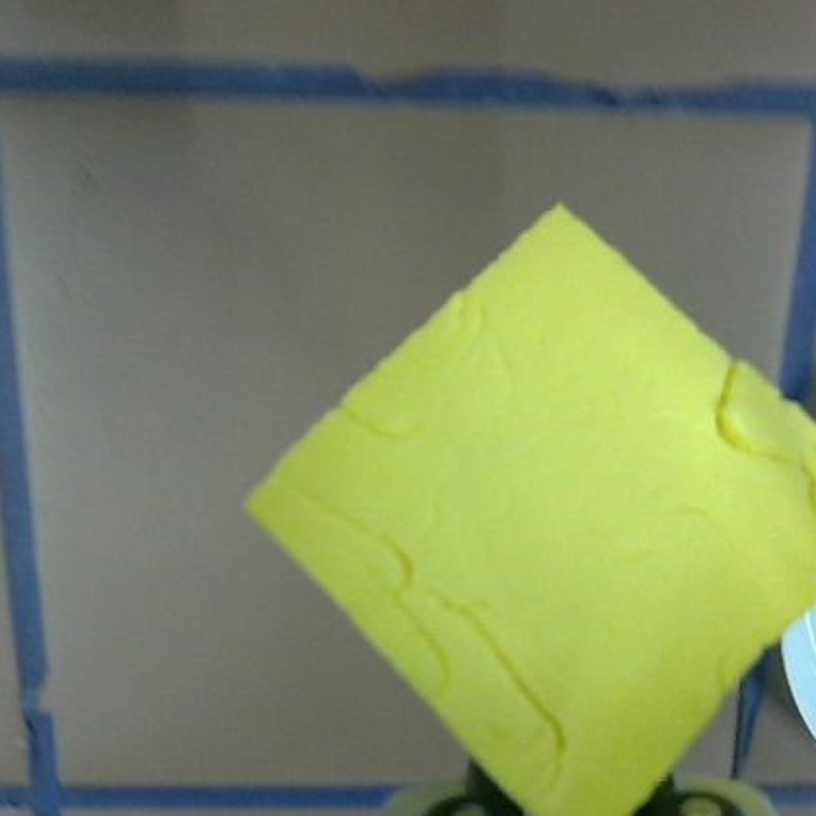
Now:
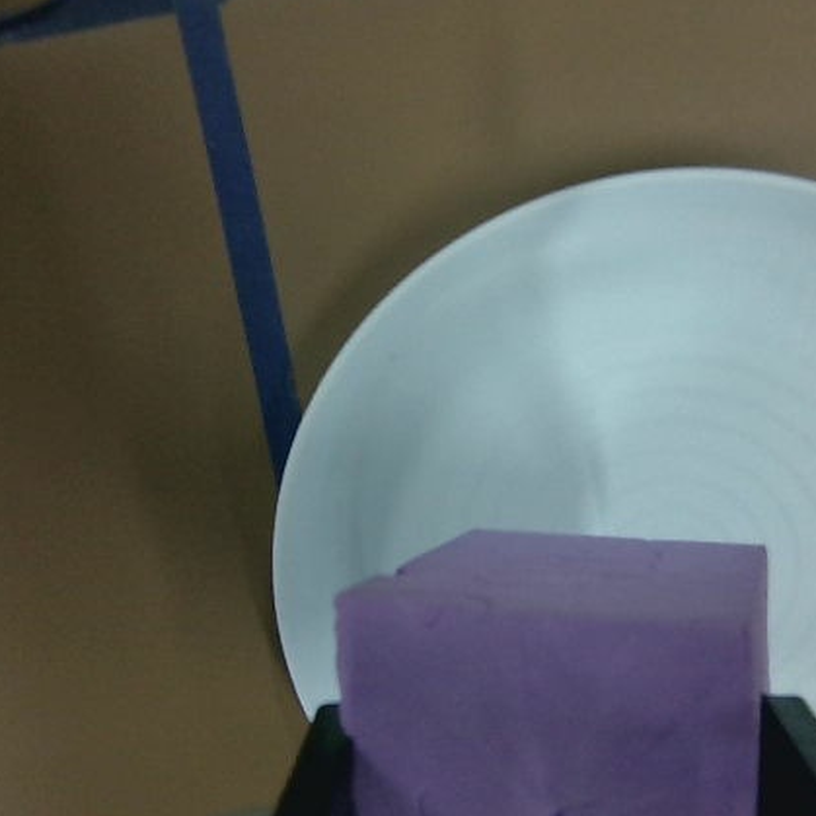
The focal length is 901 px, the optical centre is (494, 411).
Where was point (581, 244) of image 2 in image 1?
out of view
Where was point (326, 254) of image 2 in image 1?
out of view
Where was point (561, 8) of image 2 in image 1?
out of view
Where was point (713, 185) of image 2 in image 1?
out of view
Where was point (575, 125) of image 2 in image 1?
out of view
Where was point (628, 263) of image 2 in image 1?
out of view
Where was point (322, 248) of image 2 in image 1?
out of view
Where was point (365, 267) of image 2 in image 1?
out of view
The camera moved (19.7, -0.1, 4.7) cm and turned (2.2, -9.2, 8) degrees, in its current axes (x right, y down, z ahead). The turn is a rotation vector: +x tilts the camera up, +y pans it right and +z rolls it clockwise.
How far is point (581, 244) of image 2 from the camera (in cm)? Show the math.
Match in image 1: out of view, so can't triangulate
Depth by eye ≈ 20.7 cm
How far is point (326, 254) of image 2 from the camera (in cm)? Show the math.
Match in image 1: out of view, so can't triangulate
Depth by eye ≈ 21.4 cm
